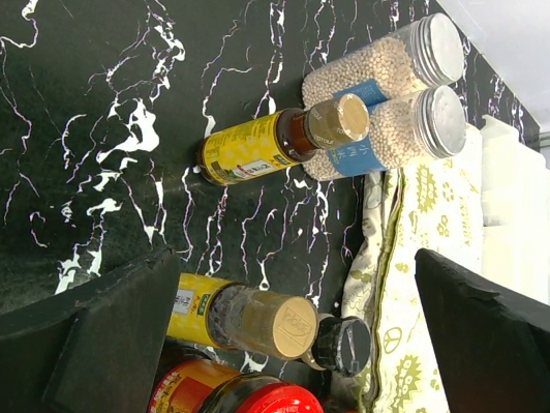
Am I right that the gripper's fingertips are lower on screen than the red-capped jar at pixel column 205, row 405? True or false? false
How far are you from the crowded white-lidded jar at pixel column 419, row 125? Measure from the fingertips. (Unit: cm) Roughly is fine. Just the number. 20
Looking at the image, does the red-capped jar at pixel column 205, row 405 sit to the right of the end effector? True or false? false
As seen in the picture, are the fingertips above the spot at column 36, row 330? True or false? true
